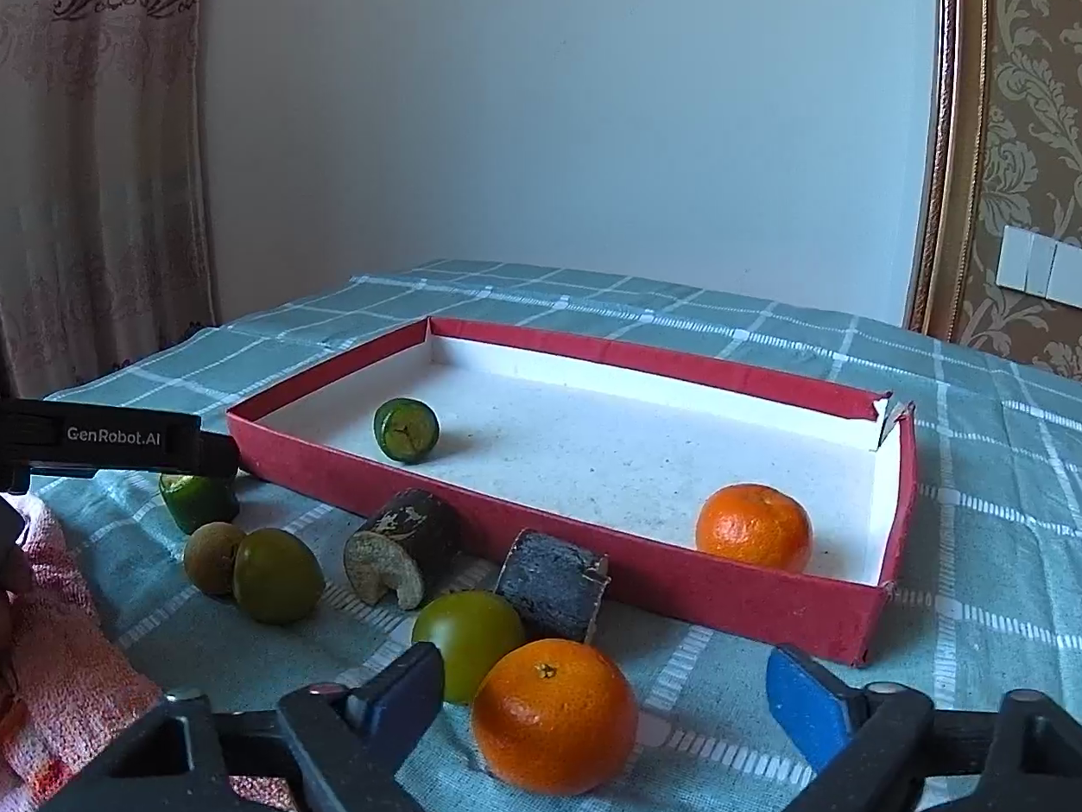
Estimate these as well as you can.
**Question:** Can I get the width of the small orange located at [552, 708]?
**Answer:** roughly 4.2 centimeters

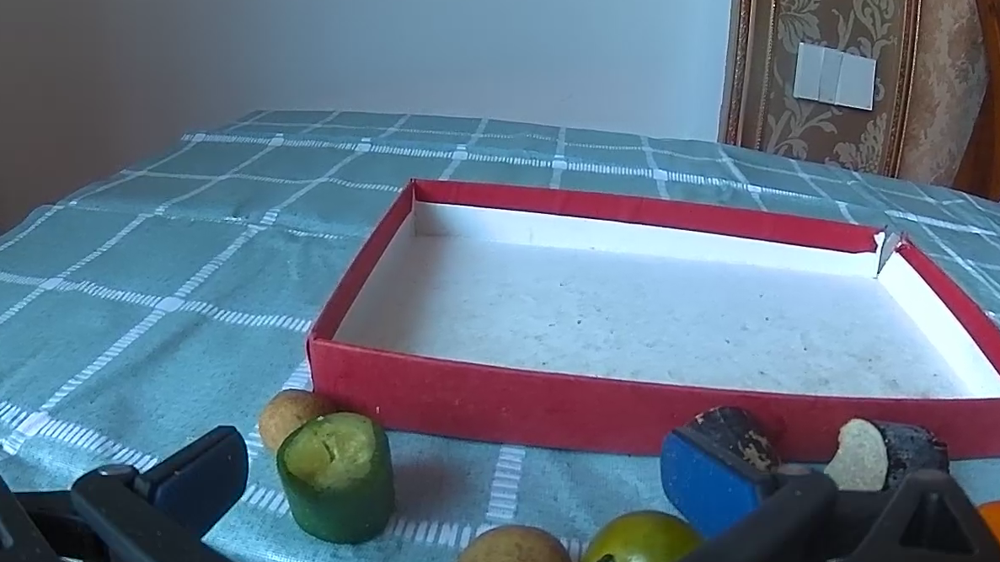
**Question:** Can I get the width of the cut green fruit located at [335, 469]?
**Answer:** roughly 3.1 centimeters

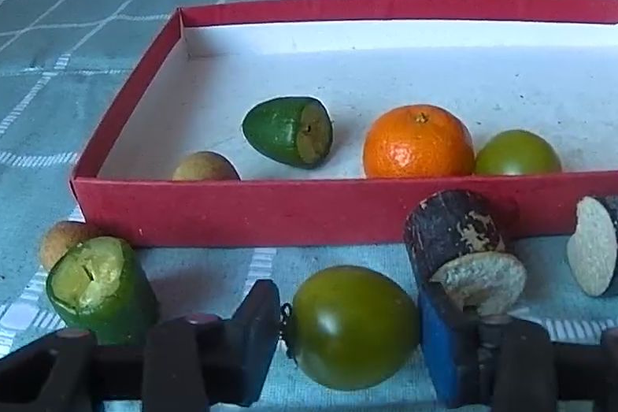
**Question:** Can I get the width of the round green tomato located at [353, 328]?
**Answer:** roughly 3.2 centimeters

